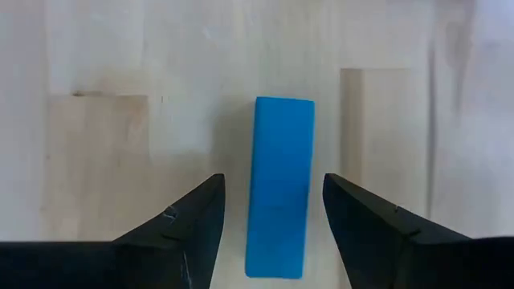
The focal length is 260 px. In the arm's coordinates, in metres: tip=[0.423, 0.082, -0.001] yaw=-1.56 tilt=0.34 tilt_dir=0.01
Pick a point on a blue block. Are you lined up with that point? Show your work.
Blue block: at (280, 186)
Where the gripper would land: (280, 186)
Offset right in the picture: about -0.001 m
Offset up in the picture: about 0.001 m
Picture right, in the arm's axes = (cos(yaw), sin(yaw)) = (cos(-1.56), sin(-1.56)) = (0.011, -1.000)
Picture up, in the arm's axes = (-sin(yaw), cos(yaw)) = (1.000, 0.011)
Move = offset right * picture right + offset up * picture up = -0.001 * (0.011, -1.000) + 0.001 * (1.000, 0.011) = (0.001, 0.001) m
Goal = tip + move = (0.423, 0.082) + (0.001, 0.001) = (0.424, 0.083) m
Distance to move = sqrt(0.001^2 + 0.001^2) = 0.001 m
Lined up (within 0.02 m)? 0.001 < 0.02, so yes
